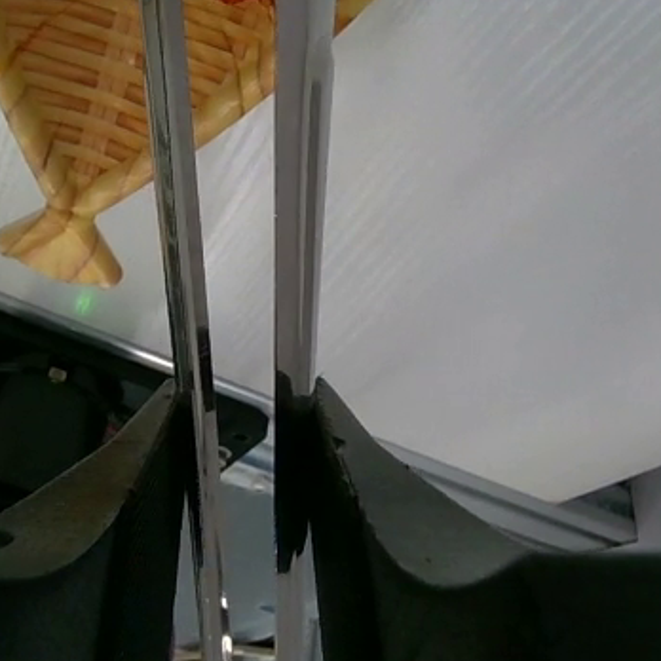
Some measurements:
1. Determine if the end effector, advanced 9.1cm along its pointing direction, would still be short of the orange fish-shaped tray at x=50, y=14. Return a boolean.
false
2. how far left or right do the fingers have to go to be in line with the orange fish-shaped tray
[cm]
Estimate: 4.1cm left.
